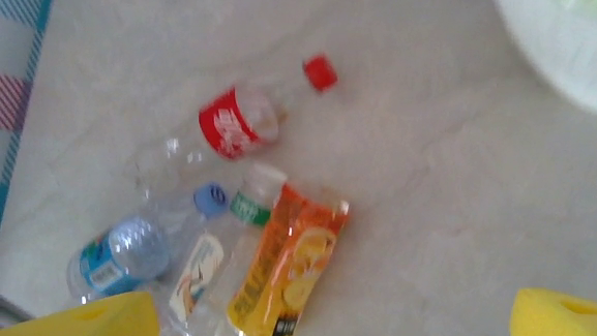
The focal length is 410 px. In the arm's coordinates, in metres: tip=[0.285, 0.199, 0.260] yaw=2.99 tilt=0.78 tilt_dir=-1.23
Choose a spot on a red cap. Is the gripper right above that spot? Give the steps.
Red cap: at (321, 73)
Where the gripper would land: (468, 262)
Error right in the image ≈ -0.100 m
Error up in the image ≈ 0.155 m
Image right, in the arm's axes = (cos(yaw), sin(yaw)) = (cos(2.99), sin(2.99)) = (-0.989, 0.151)
Image up, in the arm's axes = (-sin(yaw), cos(yaw)) = (-0.151, -0.989)
Move = error right × image right + error up × image up = -0.100 × (-0.989, 0.151) + 0.155 × (-0.151, -0.989) = (0.075, -0.168) m
New position = tip + move = (0.285, 0.199) + (0.075, -0.168) = (0.360, 0.031) m
Length of the move = √(0.075² + (-0.168)²) = 0.184 m
Lined up (within 0.02 m)? 0.184 ≥ 0.02, so no
